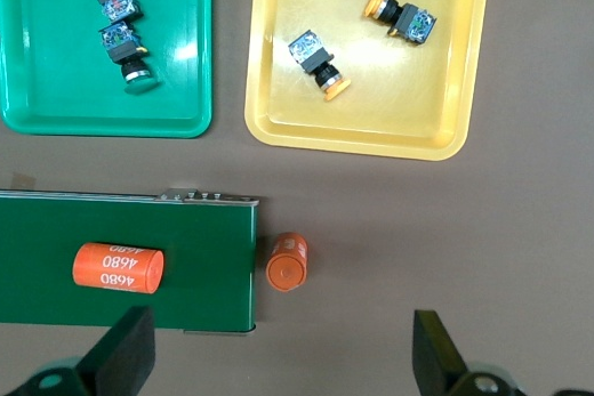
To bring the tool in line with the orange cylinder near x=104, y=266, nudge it left.
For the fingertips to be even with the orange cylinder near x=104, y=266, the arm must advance twelve inches.
